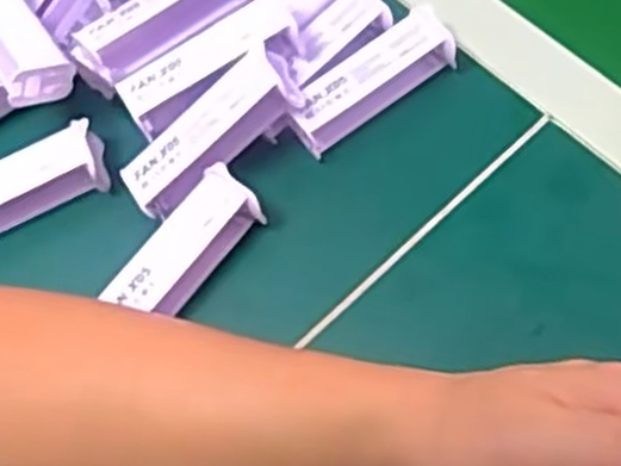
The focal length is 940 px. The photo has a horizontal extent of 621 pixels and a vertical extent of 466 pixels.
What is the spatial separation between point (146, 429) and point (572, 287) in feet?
0.71

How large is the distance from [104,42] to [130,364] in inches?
7.75

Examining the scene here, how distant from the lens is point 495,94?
1.698ft

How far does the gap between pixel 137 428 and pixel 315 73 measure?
22.2 cm

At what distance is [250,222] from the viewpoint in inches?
19.59

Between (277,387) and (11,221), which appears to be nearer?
(277,387)

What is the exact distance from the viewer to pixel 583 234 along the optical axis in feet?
1.56

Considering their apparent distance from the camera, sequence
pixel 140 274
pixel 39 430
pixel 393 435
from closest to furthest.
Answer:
pixel 393 435, pixel 39 430, pixel 140 274

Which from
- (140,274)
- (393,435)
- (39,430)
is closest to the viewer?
(393,435)

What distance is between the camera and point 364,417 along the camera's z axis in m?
0.35

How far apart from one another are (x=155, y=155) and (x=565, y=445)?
0.28 metres

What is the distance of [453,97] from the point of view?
52.0cm

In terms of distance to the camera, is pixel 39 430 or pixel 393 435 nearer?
pixel 393 435

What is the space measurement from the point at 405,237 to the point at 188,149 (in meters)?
0.12

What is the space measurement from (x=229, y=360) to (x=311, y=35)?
0.21 m

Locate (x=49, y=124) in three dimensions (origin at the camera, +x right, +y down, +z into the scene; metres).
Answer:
(-0.142, -0.060, 0.521)

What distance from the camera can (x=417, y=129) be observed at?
1.687 ft

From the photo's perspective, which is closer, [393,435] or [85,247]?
[393,435]

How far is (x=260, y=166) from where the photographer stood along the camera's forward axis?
515 millimetres

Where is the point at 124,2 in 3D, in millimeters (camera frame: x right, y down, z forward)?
(-100, -125, 506)

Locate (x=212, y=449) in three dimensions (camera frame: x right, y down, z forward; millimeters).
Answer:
(-36, 80, 368)

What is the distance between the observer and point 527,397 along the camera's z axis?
31.5 centimetres

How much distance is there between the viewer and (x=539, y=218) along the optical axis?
484mm
